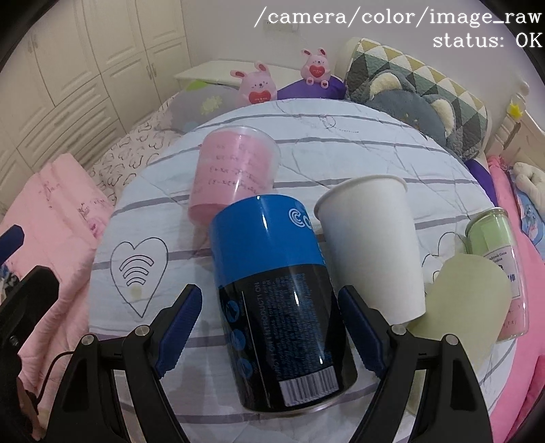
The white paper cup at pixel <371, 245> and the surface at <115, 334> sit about 197 mm from each other.
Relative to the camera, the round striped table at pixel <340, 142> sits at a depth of 228 mm.
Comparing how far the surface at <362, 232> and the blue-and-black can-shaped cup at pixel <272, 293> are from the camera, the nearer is the blue-and-black can-shaped cup at pixel <272, 293>.
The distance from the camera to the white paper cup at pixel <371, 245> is 107 mm.
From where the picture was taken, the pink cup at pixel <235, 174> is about 134 mm away.
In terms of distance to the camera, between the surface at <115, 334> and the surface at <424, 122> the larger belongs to the surface at <424, 122>.
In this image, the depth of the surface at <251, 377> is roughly 76 mm.
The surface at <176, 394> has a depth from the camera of 104 mm.
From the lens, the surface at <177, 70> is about 1264 mm away.
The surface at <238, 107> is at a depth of 479 mm.
